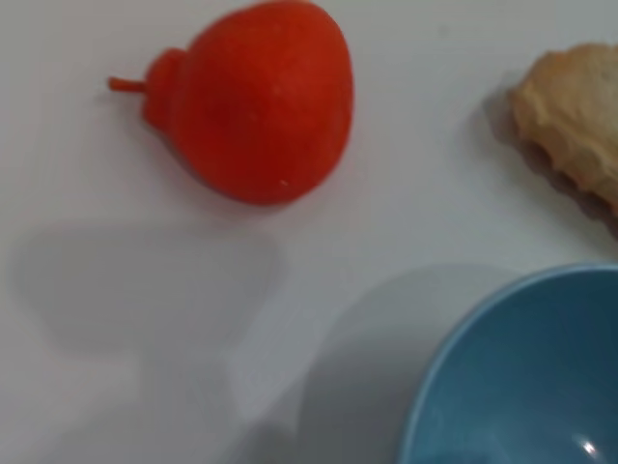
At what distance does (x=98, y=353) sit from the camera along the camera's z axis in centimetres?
22.4

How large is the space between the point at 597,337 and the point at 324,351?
99mm

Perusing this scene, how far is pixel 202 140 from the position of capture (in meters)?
0.23

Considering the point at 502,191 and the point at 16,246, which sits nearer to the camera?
the point at 16,246

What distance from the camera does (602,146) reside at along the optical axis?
0.26m

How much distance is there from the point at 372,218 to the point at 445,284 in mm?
43

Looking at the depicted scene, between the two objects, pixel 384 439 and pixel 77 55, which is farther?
pixel 77 55

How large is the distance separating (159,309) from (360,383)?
0.09 m

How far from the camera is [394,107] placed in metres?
0.29

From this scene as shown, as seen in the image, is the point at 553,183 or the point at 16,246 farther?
the point at 553,183

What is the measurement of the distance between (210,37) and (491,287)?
0.16m

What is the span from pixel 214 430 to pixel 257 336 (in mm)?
38

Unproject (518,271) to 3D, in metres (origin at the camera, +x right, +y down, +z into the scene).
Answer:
(0.095, 0.016, 0.262)

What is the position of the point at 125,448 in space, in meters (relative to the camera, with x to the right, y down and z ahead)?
(-0.064, 0.077, 0.213)

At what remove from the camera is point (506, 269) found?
10.30 inches

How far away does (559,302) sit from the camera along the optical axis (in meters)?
0.20

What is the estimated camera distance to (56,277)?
0.23 metres

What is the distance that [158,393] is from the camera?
0.22 meters

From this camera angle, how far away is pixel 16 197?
24.4 cm

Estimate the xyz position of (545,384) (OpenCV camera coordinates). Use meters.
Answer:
(0.089, 0.055, 0.218)

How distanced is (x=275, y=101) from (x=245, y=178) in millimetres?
34
